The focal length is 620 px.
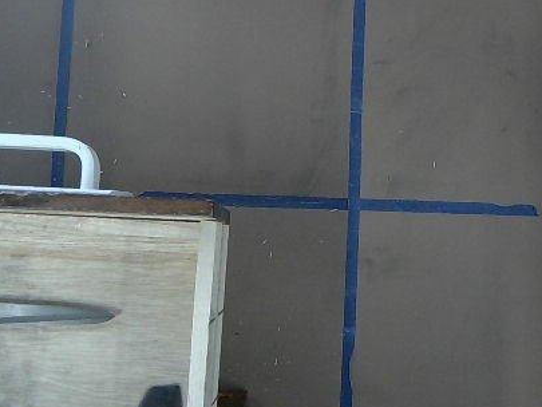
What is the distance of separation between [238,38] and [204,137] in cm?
8.8

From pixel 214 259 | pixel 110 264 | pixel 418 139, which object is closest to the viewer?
pixel 214 259

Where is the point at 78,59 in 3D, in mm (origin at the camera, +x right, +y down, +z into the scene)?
(-159, -119, 522)

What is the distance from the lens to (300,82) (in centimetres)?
51.3

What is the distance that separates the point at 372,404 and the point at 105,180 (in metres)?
0.285

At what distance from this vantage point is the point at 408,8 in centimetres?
50.8

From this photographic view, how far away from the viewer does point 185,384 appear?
1.281ft

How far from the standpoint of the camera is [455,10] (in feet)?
1.659

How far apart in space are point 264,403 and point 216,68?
0.277m

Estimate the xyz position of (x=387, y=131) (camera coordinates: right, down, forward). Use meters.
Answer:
(0.097, -0.060, 0.509)

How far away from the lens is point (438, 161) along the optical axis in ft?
1.664

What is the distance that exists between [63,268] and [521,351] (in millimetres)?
360

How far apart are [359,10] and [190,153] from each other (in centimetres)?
18.5

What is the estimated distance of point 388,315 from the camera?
0.509 meters

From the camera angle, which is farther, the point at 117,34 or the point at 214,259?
the point at 117,34

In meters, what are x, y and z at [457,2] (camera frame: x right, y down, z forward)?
(0.156, -0.170, 0.506)

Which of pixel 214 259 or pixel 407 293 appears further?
pixel 407 293

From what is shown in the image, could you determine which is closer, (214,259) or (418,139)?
(214,259)

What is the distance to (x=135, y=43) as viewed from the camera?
0.520m

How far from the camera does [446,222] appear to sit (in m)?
0.507

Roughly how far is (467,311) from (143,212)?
0.299 meters

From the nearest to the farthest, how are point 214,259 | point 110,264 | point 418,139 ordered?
1. point 214,259
2. point 110,264
3. point 418,139

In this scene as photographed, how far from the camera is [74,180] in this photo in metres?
0.523
